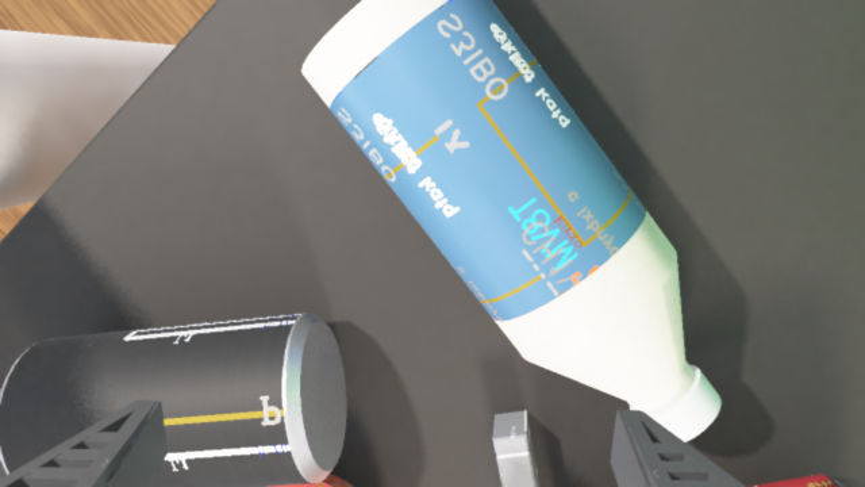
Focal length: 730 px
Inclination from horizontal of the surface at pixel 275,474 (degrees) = 33 degrees
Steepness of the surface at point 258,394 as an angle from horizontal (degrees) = 27 degrees
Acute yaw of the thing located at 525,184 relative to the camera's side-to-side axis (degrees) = 52 degrees
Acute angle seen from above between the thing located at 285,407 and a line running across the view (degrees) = 8 degrees
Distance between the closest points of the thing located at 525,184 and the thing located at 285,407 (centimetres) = 5.9 cm
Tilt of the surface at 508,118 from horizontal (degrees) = 28 degrees
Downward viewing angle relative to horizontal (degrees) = 75 degrees
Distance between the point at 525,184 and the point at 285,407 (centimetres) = 11.4 cm
